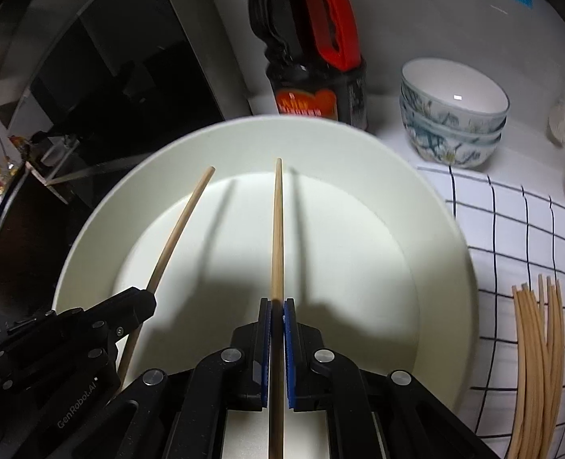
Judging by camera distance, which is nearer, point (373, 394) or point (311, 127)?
point (373, 394)

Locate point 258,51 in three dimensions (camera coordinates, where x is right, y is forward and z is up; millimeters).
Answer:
(-30, 272, 245)

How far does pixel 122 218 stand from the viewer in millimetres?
207

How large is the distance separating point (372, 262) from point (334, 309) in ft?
0.140

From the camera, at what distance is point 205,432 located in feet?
0.128

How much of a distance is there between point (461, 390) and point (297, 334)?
75mm

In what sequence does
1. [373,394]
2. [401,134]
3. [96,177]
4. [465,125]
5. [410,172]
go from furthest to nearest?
[96,177], [401,134], [465,125], [410,172], [373,394]

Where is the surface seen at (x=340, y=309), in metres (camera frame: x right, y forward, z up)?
(0.038, 0.150, -0.051)

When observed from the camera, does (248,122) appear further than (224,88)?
No

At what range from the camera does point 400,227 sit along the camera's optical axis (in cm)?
15.6

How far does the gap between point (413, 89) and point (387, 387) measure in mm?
226

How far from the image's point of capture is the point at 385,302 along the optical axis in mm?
145

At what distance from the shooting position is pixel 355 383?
0.191 ft

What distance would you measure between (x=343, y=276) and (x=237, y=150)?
14.4 cm

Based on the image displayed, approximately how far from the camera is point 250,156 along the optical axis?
0.726ft

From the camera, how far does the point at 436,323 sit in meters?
0.110

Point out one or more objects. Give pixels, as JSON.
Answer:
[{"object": "checked cloth", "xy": [514, 226]}]

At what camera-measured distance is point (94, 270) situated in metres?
0.184
